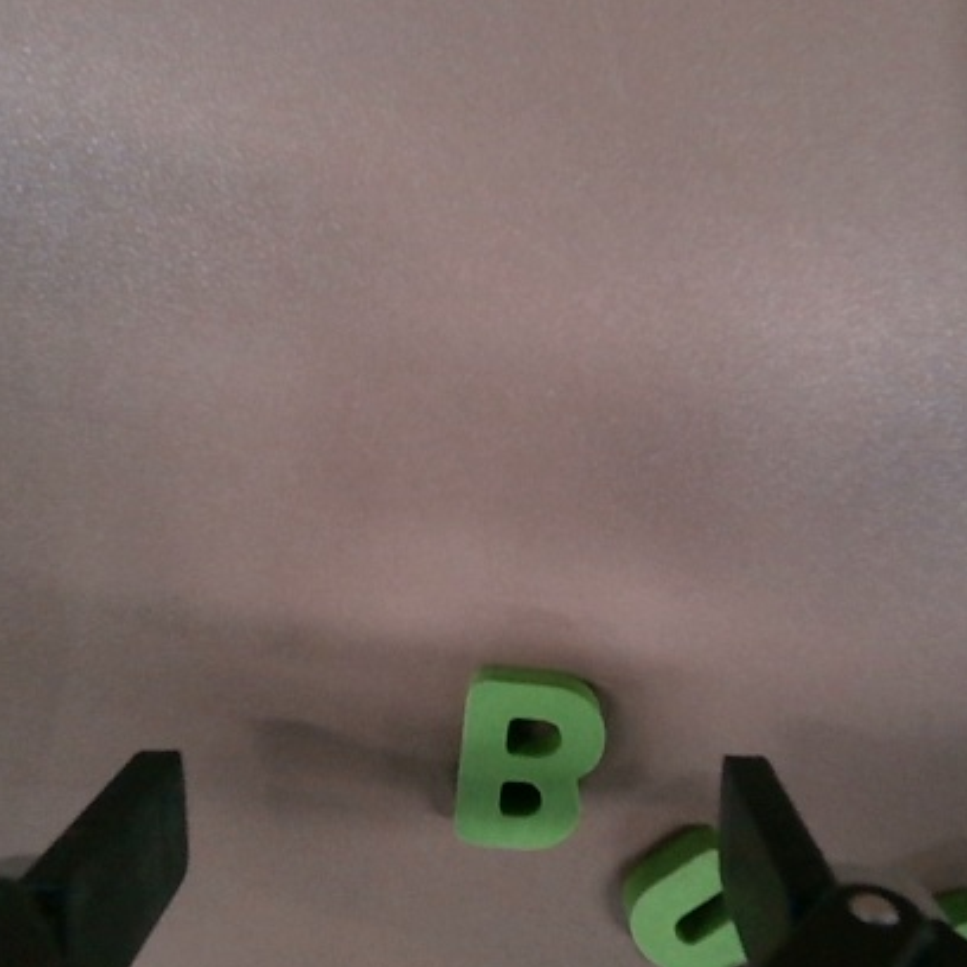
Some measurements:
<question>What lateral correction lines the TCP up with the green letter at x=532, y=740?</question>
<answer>0.014 m right</answer>
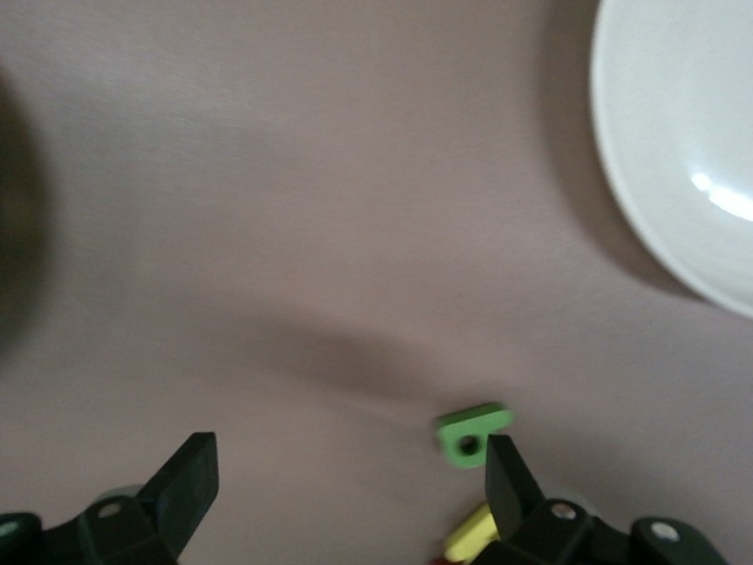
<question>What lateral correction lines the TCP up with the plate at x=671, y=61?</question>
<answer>0.125 m right</answer>
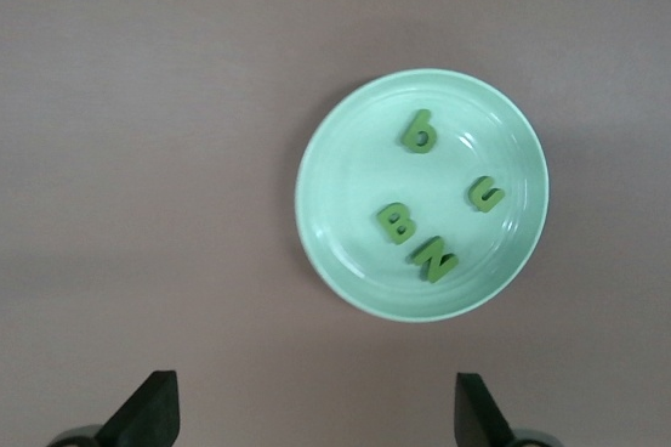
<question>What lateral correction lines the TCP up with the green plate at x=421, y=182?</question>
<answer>0.072 m right</answer>
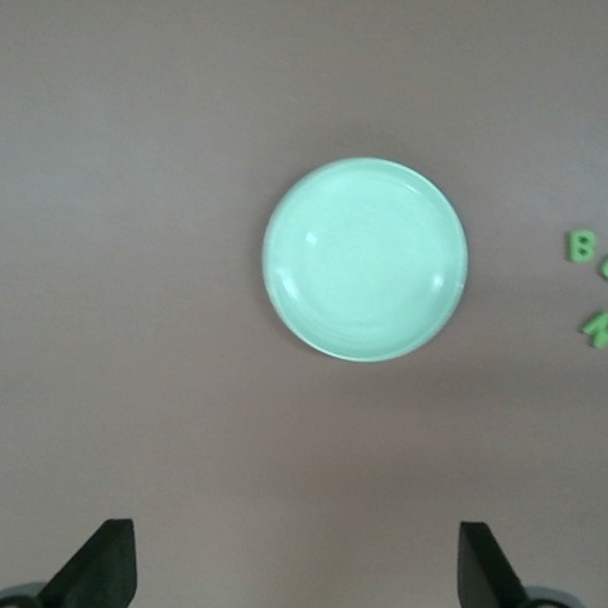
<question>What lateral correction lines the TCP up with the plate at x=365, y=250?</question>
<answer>0.045 m right</answer>
